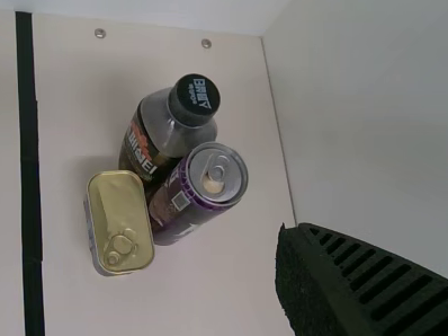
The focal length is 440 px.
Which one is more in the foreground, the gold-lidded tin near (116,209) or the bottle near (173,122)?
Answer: The bottle
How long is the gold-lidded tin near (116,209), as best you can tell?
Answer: Approximately 100 mm
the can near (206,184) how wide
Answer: Approximately 51 mm
